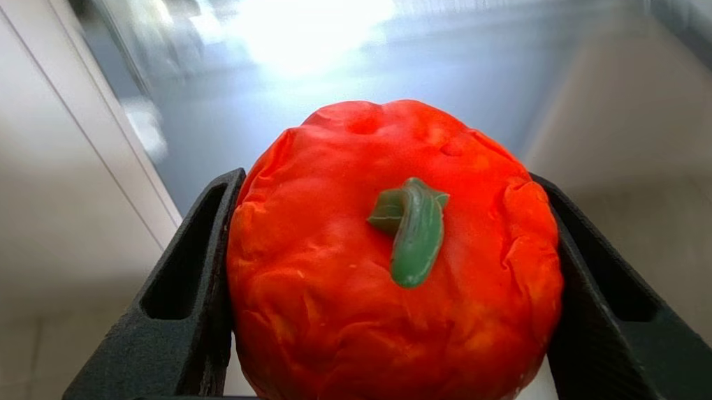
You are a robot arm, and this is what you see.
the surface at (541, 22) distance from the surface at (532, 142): 39.0 centimetres
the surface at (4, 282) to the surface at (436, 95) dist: 91.3 centimetres
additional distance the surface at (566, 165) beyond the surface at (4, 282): 18.2 centimetres
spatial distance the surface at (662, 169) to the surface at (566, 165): 34.3 centimetres
